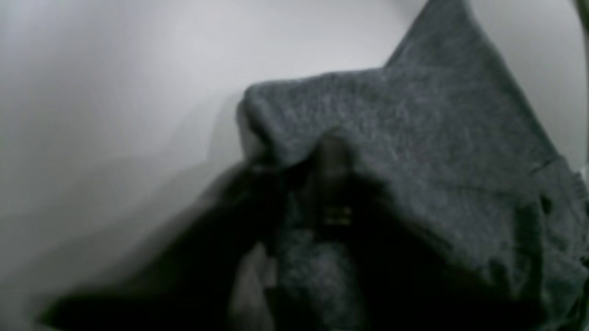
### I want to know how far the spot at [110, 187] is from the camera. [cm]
8.6 cm

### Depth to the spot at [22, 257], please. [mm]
76 mm

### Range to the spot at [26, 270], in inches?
3.0 in

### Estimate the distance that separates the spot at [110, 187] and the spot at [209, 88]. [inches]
2.0 in

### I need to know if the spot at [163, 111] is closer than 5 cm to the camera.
no

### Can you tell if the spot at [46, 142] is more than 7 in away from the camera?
no

